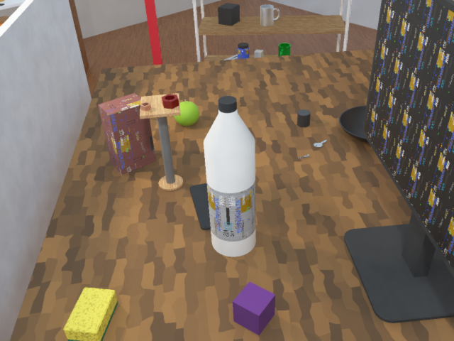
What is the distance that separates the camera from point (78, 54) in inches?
63.70

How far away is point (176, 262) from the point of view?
0.90 metres

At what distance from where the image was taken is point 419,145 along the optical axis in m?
0.74

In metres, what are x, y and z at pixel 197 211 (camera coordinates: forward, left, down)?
(1.002, 0.063, 0.087)

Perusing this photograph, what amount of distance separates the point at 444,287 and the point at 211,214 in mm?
426

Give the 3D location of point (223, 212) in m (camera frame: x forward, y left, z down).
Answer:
(0.840, 0.007, 0.074)

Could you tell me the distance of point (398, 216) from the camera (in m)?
0.97

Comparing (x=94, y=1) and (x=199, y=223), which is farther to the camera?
(x=94, y=1)

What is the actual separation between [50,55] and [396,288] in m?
1.07

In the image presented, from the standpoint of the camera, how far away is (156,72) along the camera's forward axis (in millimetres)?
1631

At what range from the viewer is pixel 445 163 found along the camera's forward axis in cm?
66.5

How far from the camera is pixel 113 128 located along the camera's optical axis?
1.06 meters

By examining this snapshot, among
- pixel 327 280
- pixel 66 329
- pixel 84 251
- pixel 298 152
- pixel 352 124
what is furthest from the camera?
pixel 352 124

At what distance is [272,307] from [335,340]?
0.11 m

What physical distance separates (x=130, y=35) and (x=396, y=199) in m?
3.40

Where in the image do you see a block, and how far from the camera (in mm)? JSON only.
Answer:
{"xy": [254, 307], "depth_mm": 740}

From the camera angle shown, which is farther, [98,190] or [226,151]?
[98,190]

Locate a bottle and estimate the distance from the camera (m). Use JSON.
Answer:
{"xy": [230, 181], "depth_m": 0.796}

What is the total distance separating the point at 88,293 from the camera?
0.80 m
